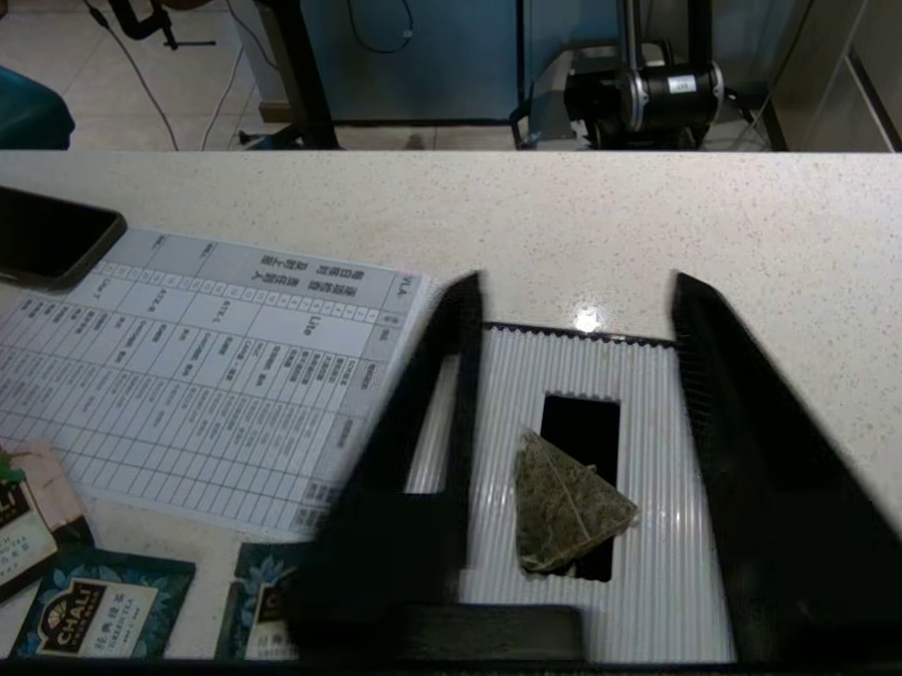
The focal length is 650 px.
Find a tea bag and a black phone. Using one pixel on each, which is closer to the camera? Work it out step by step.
Tea bag: at (567, 508), depth ≈ 23.2 cm
Black phone: at (6, 231), depth ≈ 51.3 cm
Compare the depths: 23.2 < 51.3
Closer: tea bag
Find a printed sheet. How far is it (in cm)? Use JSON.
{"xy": [185, 358], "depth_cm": 45.6}
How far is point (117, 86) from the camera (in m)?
2.129
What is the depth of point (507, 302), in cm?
47.5
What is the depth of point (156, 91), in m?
2.115
